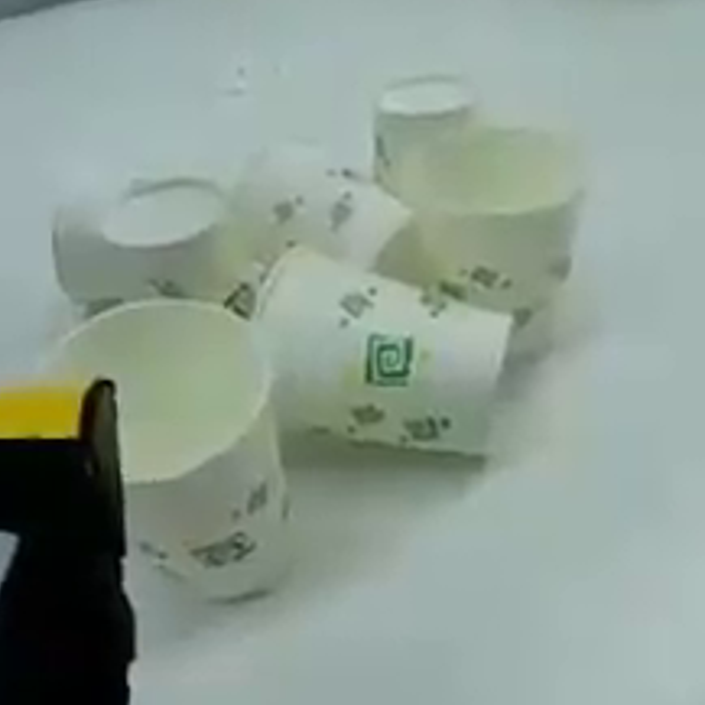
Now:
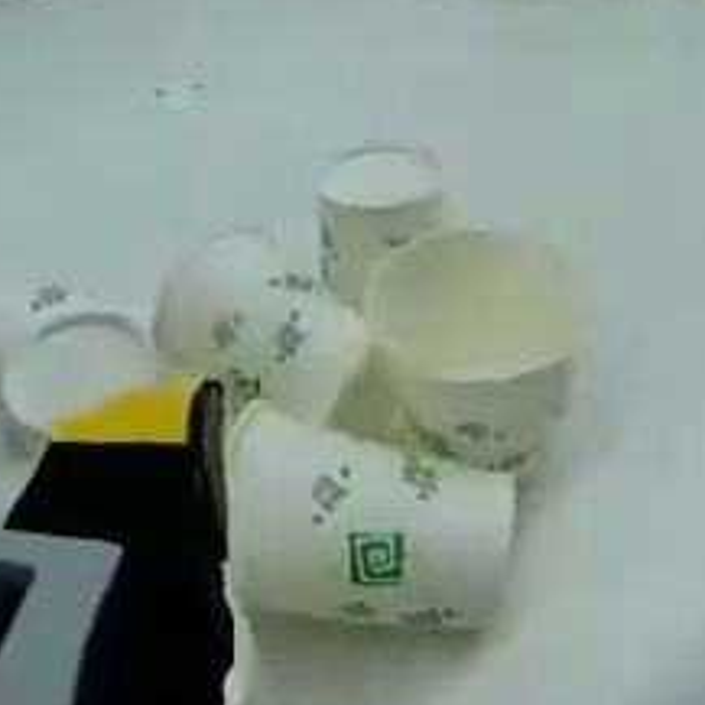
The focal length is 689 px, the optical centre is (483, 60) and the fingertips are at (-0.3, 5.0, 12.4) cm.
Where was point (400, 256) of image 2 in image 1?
[437, 145]
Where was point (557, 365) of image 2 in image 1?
[557, 210]
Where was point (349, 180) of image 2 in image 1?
[402, 98]
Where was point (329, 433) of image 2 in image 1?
[364, 273]
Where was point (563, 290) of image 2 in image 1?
[571, 165]
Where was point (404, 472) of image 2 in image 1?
[421, 299]
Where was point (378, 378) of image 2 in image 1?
[412, 243]
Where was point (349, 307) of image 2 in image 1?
[394, 196]
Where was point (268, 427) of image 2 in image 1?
[307, 267]
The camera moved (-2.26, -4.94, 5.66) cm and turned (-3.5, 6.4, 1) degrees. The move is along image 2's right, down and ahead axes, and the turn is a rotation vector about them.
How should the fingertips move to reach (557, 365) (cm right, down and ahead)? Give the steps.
Match in image 1: (557, 210)
Lens distortion: too large to triangulate
Depth by eye ≈ 18.6 cm
Right of the camera ≈ 2.1 cm
Down from the camera ≈ 8.9 cm
Offset = (right, down, depth) - fingertips = (2.1, 8.9, 18.6) - (-0.3, 5.0, 12.4) = (2.4, 3.9, 6.2) cm
Is that point where the fingertips would close? no
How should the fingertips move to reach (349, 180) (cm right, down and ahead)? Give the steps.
Match in image 1: (402, 98)
Lens distortion: small
Without the rotation = (402, 98) rotated by (3.5, -6.4, -1) degrees = (323, 58)
Parallax in y = 58 - 180 = -122 px
Pixels from centre = 58 - 60 = -2 px
Depth = (focal length * move down - pixels from centre * move ahead) / parallax = (689 * (-4.94) - (-2) * 5.66) / (-122) = (-3403.66 - (-11.32)) / (-122) = -3392.34 / (-122) = 27.8 cm
Right of the camera ≈ -5.6 cm
Down from the camera ≈ 4.9 cm
Offset = (right, down, depth) - fingertips = (-5.6, 4.9, 27.8) - (-0.3, 5.0, 12.4) = (-5.3, -0.1, 15.4) cm
Is that point where the fingertips would close? no
